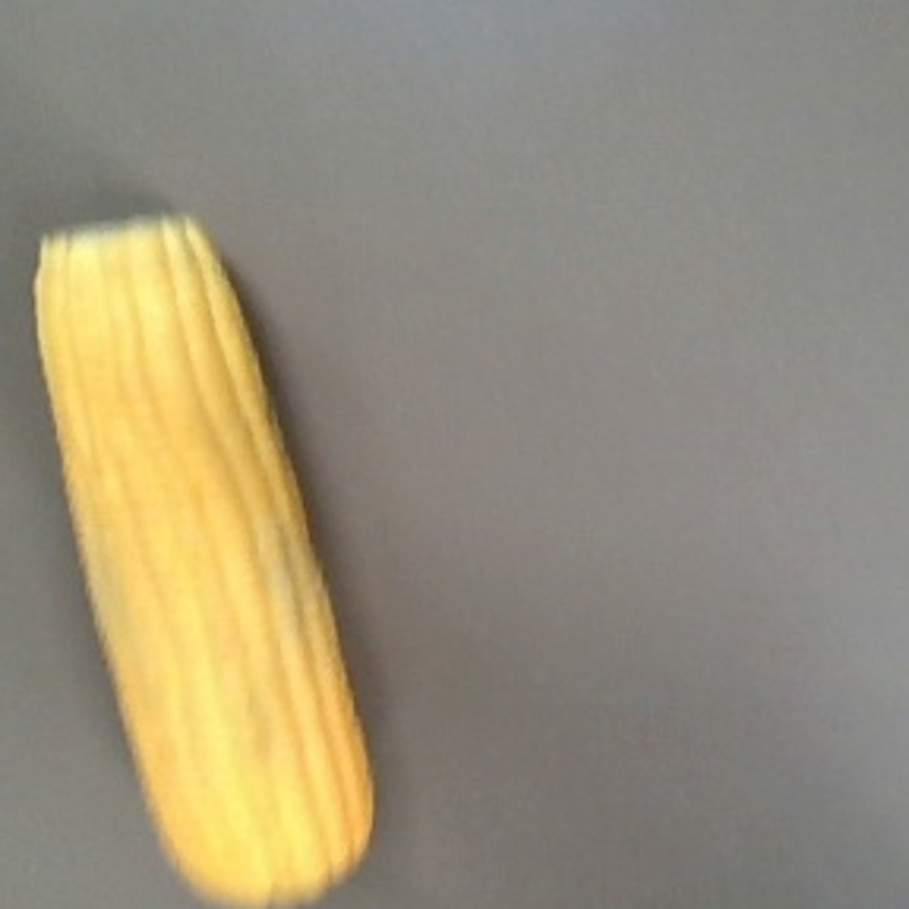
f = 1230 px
What's the yellow corn's width, in cm? 4.8 centimeters.
depth from camera for the yellow corn
(in cm) 25.1 centimeters.
Give an estimate of the overall length of the yellow corn. (in cm) 15.2 centimeters.
